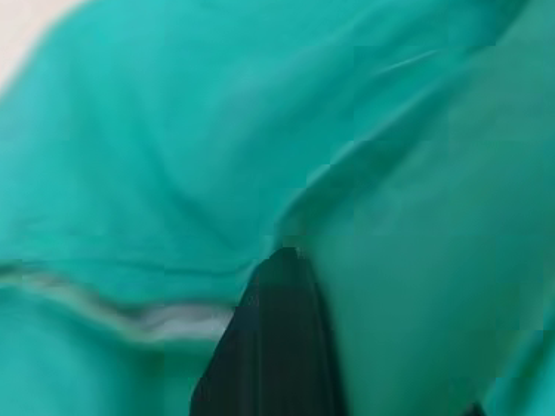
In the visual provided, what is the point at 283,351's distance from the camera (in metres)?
0.066

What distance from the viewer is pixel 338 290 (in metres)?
0.078

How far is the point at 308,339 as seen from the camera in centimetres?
6.7

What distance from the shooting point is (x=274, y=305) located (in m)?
0.071

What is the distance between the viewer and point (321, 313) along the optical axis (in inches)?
2.88

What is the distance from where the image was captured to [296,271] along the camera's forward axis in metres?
0.077

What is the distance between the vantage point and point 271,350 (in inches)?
2.60

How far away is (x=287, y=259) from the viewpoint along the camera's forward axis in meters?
0.080

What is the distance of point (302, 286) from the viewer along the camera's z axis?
74 mm
